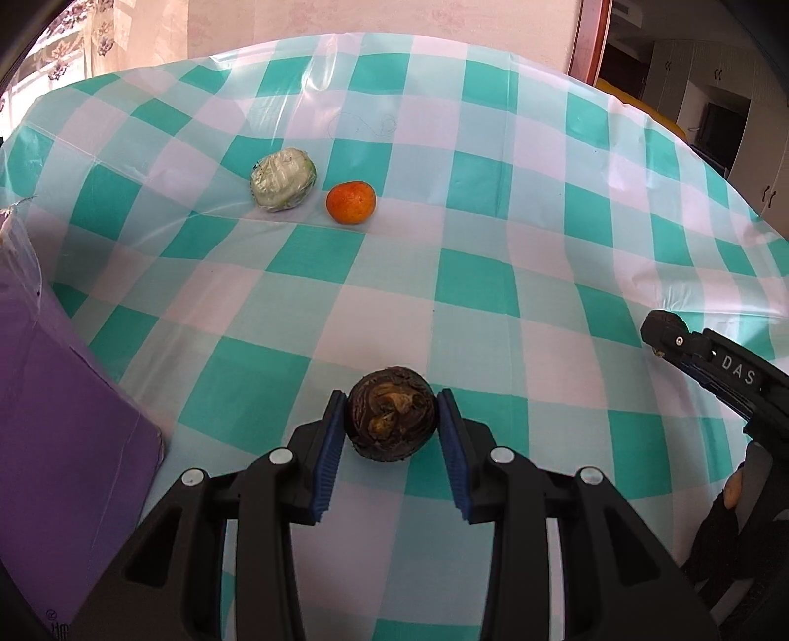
Say the depth of the teal-and-white checked plastic cloth @ <493, 276>. Tell me briefly. 0.206 m.
Measure how far the teal-and-white checked plastic cloth @ <493, 276> and the tangerine @ <351, 202> are from each other. Tell me briefly. Around 0.116 m.
Estimate the tangerine @ <351, 202>'s real width, not how big it looks in the image. Answer in a sentence. It's about 0.039 m across.
